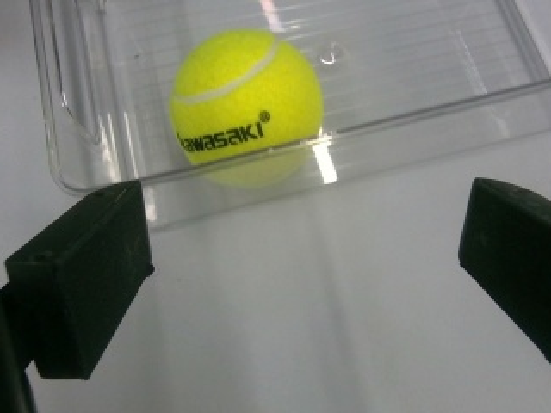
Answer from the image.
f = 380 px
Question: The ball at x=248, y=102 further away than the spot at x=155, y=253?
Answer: no

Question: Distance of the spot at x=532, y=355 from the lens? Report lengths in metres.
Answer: Maybe 0.183 m.

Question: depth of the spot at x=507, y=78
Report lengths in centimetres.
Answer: It's roughly 21.9 cm from the lens.

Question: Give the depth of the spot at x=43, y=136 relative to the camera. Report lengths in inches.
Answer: Looks like 8.2 in.

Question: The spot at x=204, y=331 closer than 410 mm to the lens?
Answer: yes

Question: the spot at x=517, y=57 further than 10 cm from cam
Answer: yes

